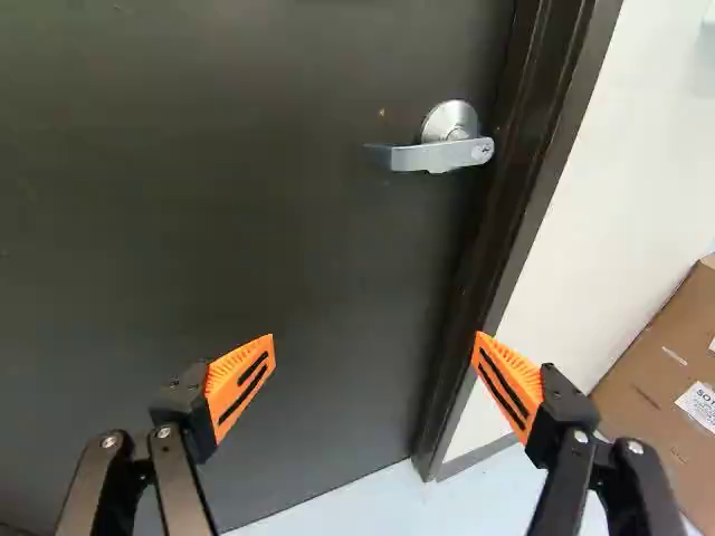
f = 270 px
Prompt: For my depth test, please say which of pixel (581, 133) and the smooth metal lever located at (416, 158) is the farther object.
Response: Of the pair pixel (581, 133) and the smooth metal lever located at (416, 158), the one farther out is pixel (581, 133).

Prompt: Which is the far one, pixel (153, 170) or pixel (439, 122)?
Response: Between pixel (153, 170) and pixel (439, 122), the more distant from the lens is pixel (439, 122).

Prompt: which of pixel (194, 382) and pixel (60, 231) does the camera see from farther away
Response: Between pixel (194, 382) and pixel (60, 231), the one lying at greater depth is pixel (60, 231).

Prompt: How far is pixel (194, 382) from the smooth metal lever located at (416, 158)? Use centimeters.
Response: Between pixel (194, 382) and the smooth metal lever located at (416, 158), the distance is 26.5 centimeters.

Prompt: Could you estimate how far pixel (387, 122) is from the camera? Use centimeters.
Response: By my estimate, pixel (387, 122) is 31.0 centimeters from the camera.

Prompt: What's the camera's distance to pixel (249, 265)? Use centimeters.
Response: Relative to the camera, pixel (249, 265) sits at a depth of 34.8 centimeters.

